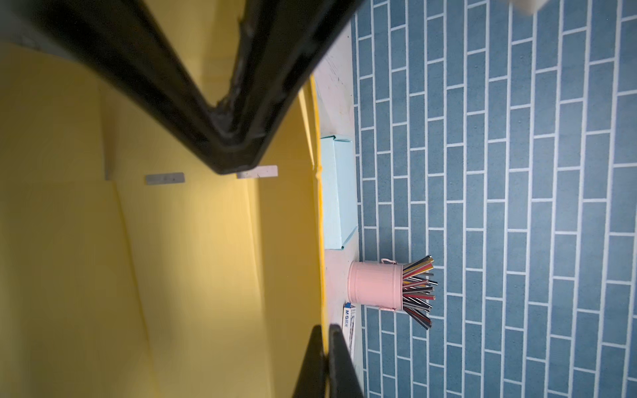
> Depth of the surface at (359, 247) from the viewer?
~0.650 metres
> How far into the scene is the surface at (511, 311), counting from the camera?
~0.529 metres
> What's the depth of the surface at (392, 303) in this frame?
~0.473 metres
